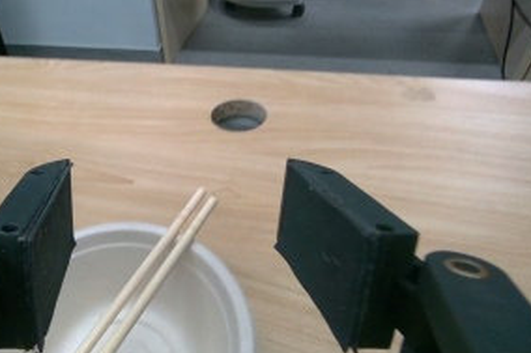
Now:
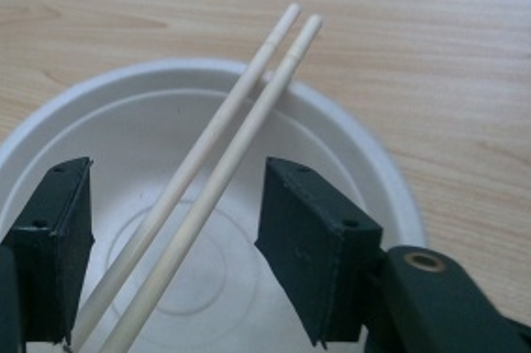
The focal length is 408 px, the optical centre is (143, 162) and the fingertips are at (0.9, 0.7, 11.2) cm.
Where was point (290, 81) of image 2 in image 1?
[192, 242]
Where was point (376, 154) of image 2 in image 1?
[237, 297]
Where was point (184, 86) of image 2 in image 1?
[128, 241]
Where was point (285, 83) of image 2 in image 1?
[188, 243]
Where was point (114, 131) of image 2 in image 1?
[82, 270]
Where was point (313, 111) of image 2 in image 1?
[203, 263]
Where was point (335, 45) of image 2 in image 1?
[250, 203]
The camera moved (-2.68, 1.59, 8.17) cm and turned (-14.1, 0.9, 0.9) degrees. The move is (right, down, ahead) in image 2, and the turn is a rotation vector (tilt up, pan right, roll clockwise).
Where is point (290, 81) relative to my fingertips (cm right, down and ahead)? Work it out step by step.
Match in image 1: (192, 242)
Lens distortion: small
Corrected for the turn = (192, 242) rotated by (14.1, -0.9, -0.9) degrees = (185, 140)
Disparity in x = 185 - 290 = -105 px
Pixels from centre = 185 - 143 = 42 px
Depth = (focal length · move right - pixels from centre · move ahead) / disparity = (408 · (-2.68) - 42 · 8.17) / (-105) = (-1093.44 - 343.14) / (-105) = -1436.58 / (-105) = 13.7 cm
Right of the camera = (x - centre x) · depth / focal length = (290 - 143) · 13.7 / 408 = 4.9 cm
Down from the camera = (y - centre y) · depth / focal length = (81 - 162) · 13.7 / 408 = -2.7 cm
Offset = (right, down, depth) - fingertips = (4.9, -2.7, 13.7) - (0.9, 0.7, 11.2) = (4.0, -3.4, 2.5) cm
Is that point where the fingertips would close? no
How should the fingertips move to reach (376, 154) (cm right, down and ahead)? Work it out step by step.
Match in image 1: (237, 297)
Lens distortion: small
Corrected for the turn = (237, 297) rotated by (14.1, -0.9, -0.9) degrees = (227, 190)
Disparity in x = 227 - 376 = -149 px
Pixels from centre = 227 - 143 = 84 px
Depth = (focal length · move right - pixels from centre · move ahead) / disparity = (408 · (-2.68) - 84 · 8.17) / (-149) = (-1093.44 - 686.28) / (-149) = -1779.72 / (-149) = 11.9 cm
Right of the camera = (x - centre x) · depth / focal length = (376 - 143) · 11.9 / 408 = 6.8 cm
Down from the camera = (y - centre y) · depth / focal length = (154 - 162) · 11.9 / 408 = -0.2 cm
Offset = (right, down, depth) - fingertips = (6.8, -0.2, 11.9) - (0.9, 0.7, 11.2) = (5.9, -0.9, 0.7) cm
Is that point where the fingertips would close? no
